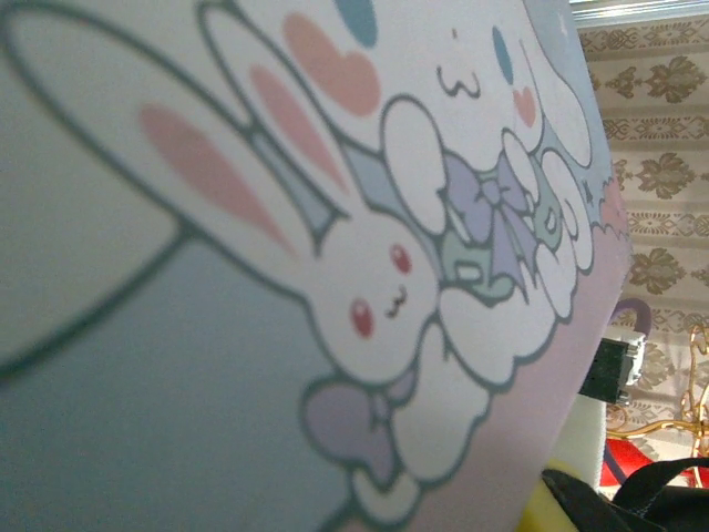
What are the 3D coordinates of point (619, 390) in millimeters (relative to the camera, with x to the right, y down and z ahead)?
(98, 46, 160)

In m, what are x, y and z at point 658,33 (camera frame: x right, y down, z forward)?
(0.449, -0.349, 0.640)

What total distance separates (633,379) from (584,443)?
31mm

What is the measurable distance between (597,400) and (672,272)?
1.931 ft

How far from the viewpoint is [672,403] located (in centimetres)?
61.6

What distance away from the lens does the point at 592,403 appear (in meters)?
0.165

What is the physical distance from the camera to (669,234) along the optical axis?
626 mm

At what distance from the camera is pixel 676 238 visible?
62.3 centimetres

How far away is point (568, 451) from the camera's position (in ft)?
0.552

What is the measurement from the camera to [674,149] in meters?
0.628

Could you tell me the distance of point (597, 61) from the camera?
668 mm

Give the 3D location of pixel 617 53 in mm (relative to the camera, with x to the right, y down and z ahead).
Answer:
(400, -329, 659)

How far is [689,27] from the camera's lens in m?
0.626

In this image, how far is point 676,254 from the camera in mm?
622
